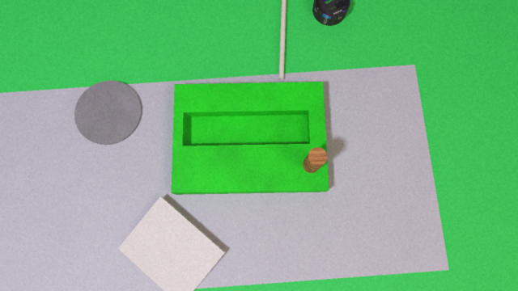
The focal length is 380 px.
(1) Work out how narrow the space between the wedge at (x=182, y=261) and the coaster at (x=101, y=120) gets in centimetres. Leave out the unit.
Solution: 9.5
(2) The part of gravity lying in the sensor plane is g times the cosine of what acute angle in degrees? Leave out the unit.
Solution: 78
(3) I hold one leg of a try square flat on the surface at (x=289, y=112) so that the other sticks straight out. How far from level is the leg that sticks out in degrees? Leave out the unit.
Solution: 9
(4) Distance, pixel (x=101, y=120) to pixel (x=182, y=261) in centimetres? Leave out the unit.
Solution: 21.6
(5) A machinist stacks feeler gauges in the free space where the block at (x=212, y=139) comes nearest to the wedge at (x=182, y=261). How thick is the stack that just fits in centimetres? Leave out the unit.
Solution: 1.3
